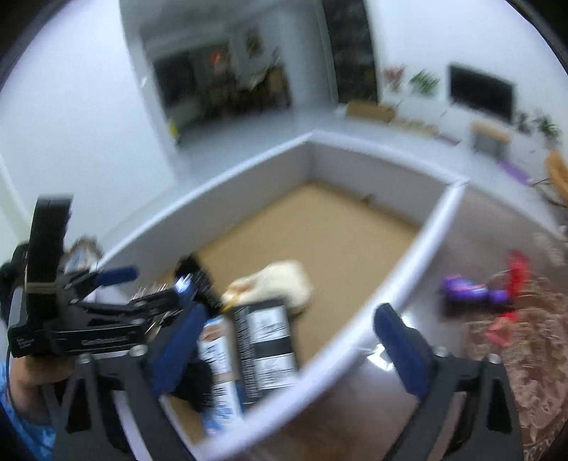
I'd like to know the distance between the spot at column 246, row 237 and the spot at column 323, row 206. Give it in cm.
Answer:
14 cm
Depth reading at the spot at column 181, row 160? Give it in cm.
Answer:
226 cm
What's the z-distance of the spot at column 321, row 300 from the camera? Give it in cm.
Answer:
24 cm
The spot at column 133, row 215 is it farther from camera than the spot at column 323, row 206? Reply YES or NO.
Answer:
YES
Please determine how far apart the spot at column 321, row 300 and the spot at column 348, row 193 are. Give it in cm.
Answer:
22 cm
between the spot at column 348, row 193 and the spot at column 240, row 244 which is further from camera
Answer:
The spot at column 348, row 193
